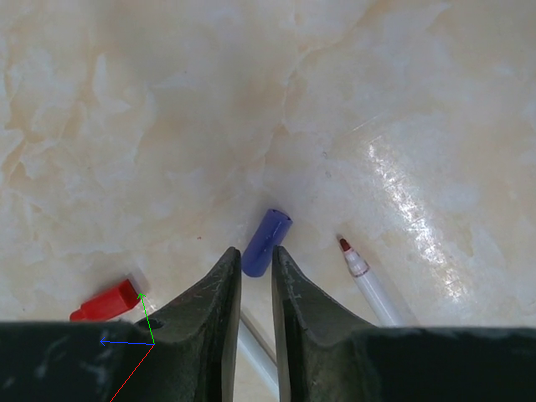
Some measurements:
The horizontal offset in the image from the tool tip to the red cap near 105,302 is 2.9 inches to the left.
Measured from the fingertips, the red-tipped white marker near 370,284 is 2.1 inches away.
